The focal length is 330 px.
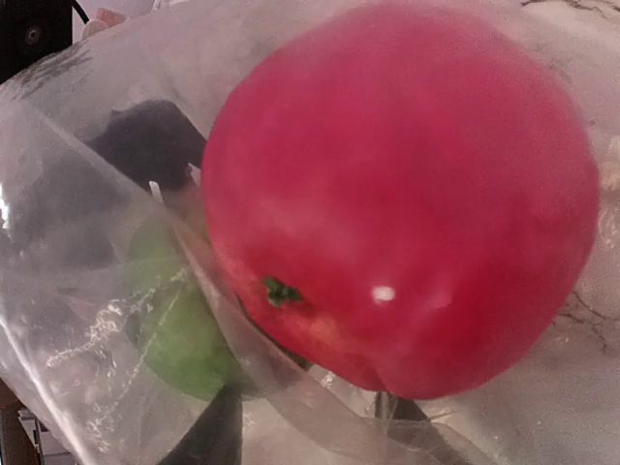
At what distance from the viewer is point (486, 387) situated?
85 mm

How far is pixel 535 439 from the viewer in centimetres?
7.0

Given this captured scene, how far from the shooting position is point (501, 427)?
0.259 ft

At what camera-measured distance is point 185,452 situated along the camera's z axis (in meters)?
0.058

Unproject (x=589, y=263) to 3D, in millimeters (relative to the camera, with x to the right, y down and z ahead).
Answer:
(75, 9, 65)

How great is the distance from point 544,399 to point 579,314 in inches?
1.07

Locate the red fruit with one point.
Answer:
[397,195]

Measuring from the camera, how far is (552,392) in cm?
6.9

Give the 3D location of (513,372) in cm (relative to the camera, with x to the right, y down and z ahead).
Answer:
(6.3, 4.2, 7.9)

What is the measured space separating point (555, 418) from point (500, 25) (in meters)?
0.121

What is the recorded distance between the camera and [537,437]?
2.73 inches

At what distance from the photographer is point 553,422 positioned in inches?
2.62

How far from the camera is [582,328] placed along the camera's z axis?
65mm
